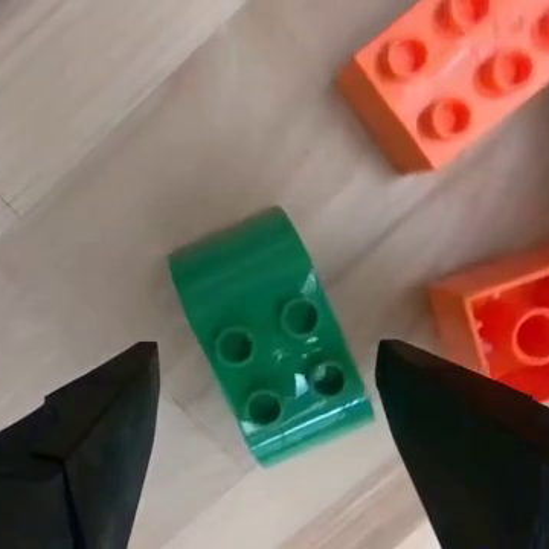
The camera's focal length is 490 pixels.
From the viewpoint of someone looking back toward the camera, is the green block at column 270, row 336 right of the orange blocks?
[a] yes
[b] no
[a] yes
Which direction, left or right, should a viewer glance to move from the green block at column 270, row 336 over to the orange blocks in this picture?
[a] left
[b] right
[b] right
